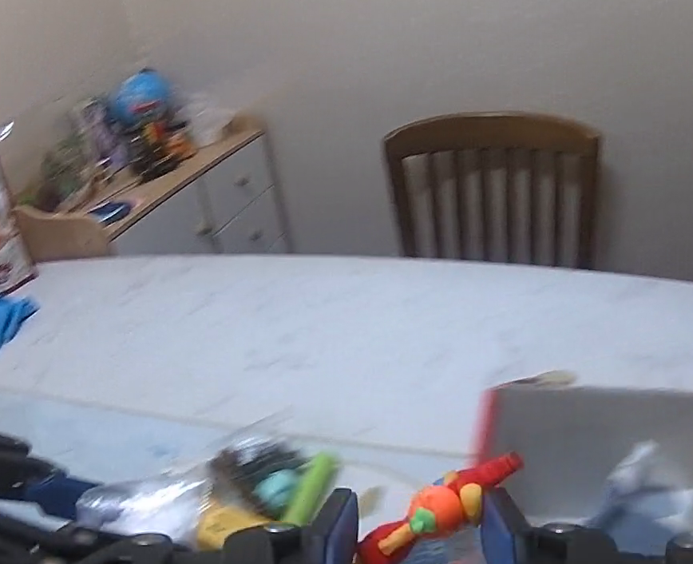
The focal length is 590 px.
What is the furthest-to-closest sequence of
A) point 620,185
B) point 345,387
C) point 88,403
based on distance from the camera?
point 620,185 > point 88,403 > point 345,387

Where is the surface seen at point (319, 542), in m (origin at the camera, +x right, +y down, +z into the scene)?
(-0.006, 0.046, 0.099)

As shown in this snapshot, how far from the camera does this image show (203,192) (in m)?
1.189

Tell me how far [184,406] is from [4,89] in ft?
3.037

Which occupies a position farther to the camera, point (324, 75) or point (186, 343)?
point (324, 75)

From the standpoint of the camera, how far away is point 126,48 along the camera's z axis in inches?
54.55

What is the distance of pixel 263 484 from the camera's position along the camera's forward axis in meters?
0.398

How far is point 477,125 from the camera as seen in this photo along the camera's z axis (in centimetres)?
117.4

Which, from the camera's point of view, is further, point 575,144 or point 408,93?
point 408,93

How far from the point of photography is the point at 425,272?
0.680 m

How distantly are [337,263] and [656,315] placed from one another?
0.382 m

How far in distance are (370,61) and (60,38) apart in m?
0.719

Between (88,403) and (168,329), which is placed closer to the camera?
(88,403)

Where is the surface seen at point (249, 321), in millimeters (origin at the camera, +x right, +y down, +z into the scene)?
(-108, 42, 655)

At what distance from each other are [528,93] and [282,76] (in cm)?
56.0

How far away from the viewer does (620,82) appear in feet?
3.594

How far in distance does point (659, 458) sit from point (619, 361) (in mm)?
212

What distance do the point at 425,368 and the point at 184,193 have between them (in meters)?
0.768

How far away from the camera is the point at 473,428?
1.465ft

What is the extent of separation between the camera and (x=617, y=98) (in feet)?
3.652

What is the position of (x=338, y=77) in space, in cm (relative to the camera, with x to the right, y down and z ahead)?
(-2.6, -46.4, 130.1)

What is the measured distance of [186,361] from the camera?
0.609m

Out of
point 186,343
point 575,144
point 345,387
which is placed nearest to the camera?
point 345,387
